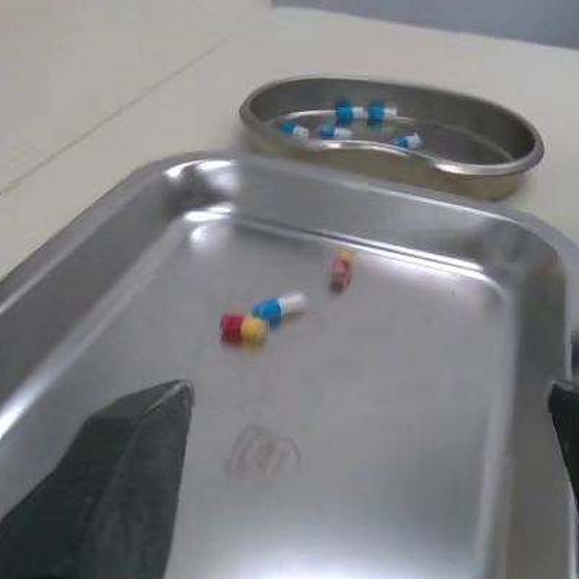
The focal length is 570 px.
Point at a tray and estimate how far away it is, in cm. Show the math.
Pixel: (476, 151)
Edges: (245, 99), (540, 161)
Apparent size = √((540 − 245)² + (161 − 99)²) = 301 px
True size ≈ 17.6 cm
Depth = focal length × true size / apparent size = 570 × 17.6 / 301 = 33.3 cm
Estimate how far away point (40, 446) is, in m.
0.181
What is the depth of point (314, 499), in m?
0.172
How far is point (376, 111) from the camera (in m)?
0.381
